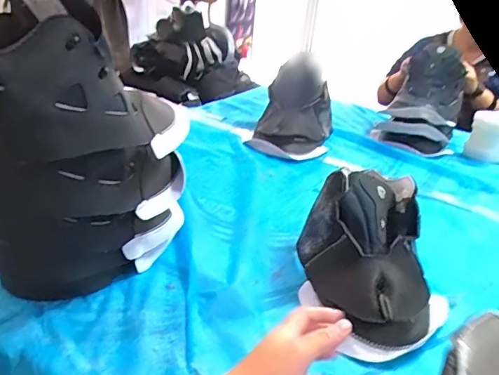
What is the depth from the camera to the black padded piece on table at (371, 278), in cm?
64.7
